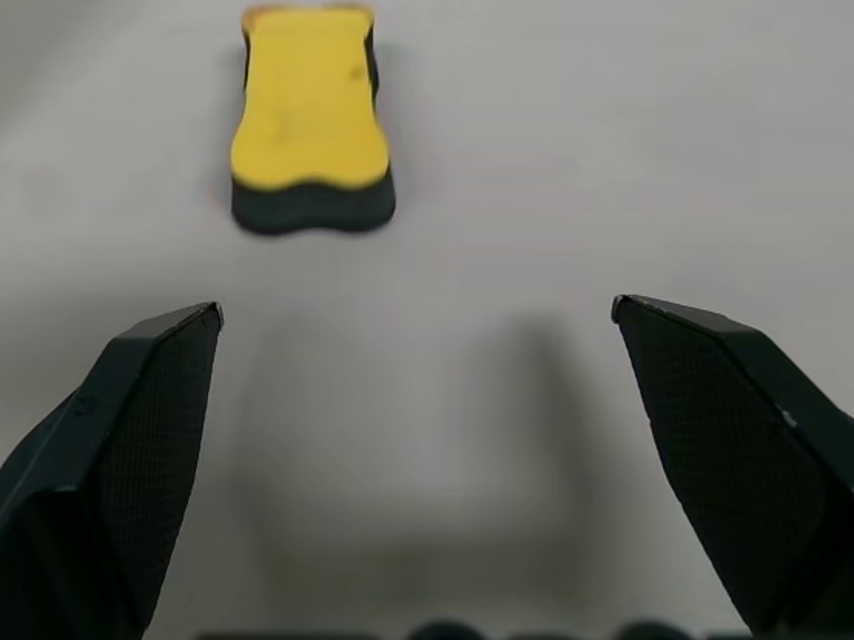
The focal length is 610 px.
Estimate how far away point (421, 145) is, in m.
0.160
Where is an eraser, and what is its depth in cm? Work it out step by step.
Location: (310, 117)
Edges: (239, 122), (378, 117)
Span in pixels = √((378 - 239)² + (122 - 117)²) = 139 px
Actual span ≈ 3.3 cm
Depth = focal length · actual span / span in pixels = 610 · 3.3 / 139 = 14.5 cm
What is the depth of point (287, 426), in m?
0.117
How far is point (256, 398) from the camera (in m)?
0.120
